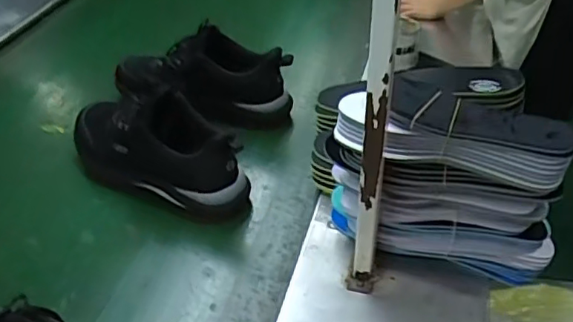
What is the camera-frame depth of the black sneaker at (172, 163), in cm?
85.2
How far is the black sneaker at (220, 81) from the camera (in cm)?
99.3
